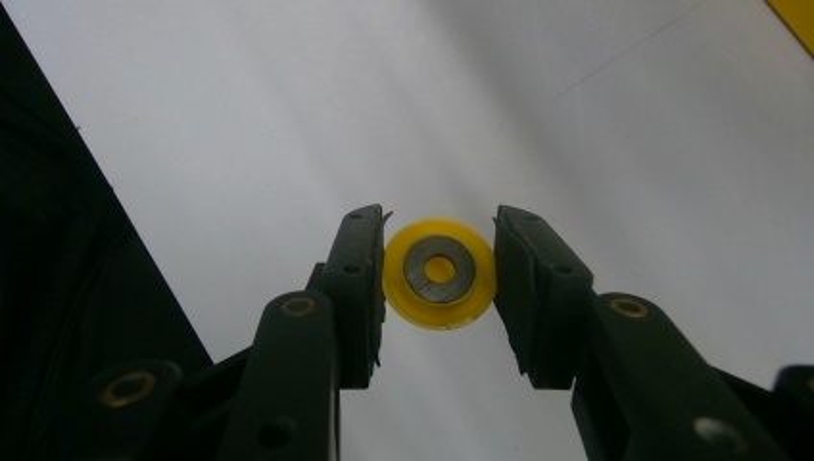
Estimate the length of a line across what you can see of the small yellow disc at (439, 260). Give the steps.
Actual size ≈ 2.3 cm
Edges: (439, 219), (439, 329)
Size in the image = 329 − 219 = 110 px
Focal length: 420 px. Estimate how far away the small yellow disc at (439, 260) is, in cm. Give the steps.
Distance from the camera = focal length × actual size ÷ size in the image = 420 × 2.3 ÷ 110 = 8.8 cm
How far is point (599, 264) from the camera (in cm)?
20.3
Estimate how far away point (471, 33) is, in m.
0.21
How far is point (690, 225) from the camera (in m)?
0.20
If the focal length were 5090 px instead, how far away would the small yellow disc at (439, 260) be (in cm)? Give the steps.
Distance from the camera = focal length × actual size ÷ size in the image = 5090 × 2.3 ÷ 110 = 106.4 cm
